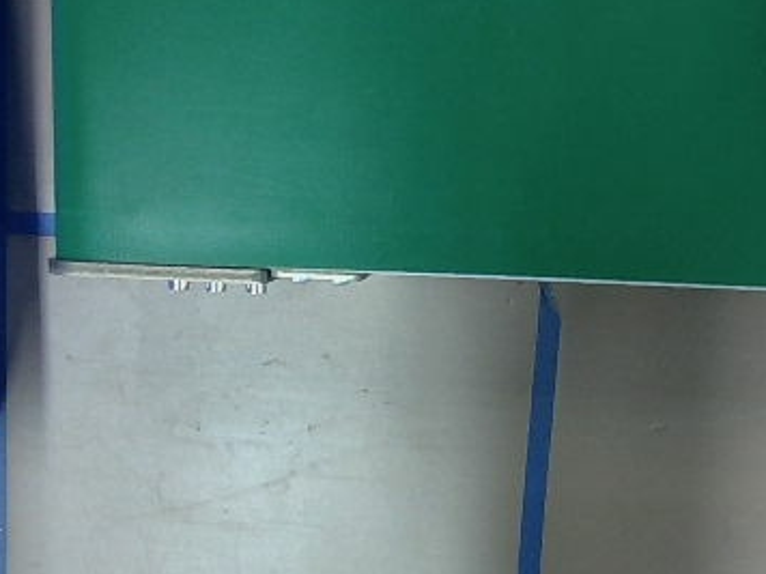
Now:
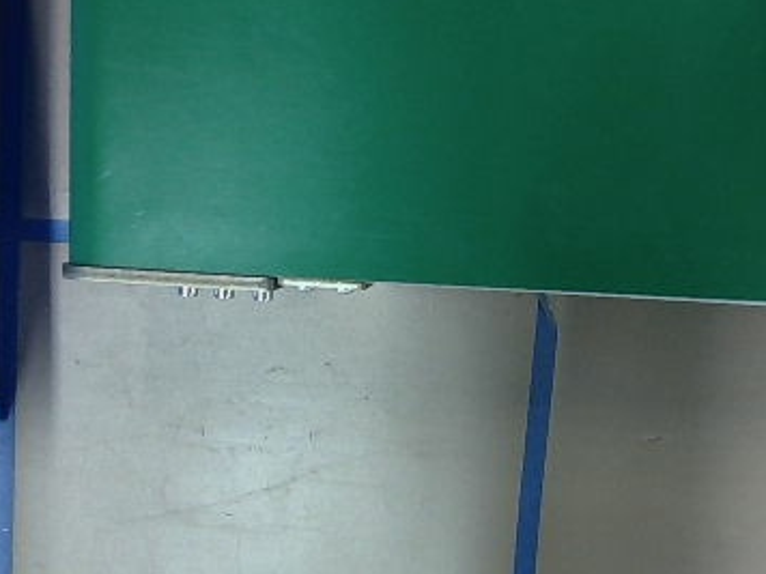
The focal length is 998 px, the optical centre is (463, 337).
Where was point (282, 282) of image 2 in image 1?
[276, 274]
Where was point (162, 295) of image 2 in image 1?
[153, 289]
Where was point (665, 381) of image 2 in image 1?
[671, 369]
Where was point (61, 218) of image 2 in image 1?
[47, 211]
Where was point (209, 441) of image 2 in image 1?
[205, 437]
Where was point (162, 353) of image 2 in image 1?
[155, 348]
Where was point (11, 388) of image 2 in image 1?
[1, 385]
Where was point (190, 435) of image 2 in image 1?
[185, 431]
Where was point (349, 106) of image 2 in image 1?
[341, 91]
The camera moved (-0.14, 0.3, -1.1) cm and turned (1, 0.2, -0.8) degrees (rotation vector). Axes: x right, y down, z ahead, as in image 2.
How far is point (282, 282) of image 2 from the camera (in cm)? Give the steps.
Same point in image 1: (276, 274)
Lens distortion: small
Without the rotation = (276, 274) rotated by (-1, -0.2, 0.8) degrees = (273, 289)
Shift in x = 273 - 282 = -9 px, too small to triangulate
Estimated depth: about 36.9 cm
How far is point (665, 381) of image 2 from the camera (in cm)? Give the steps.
Same point in image 1: (671, 369)
Lens distortion: small
Without the rotation = (671, 369) rotated by (-1, -0.2, 0.8) degrees = (667, 389)
Shift in y = 389 - 381 = 8 px, too small to triangulate
Estimated depth: about 44.5 cm
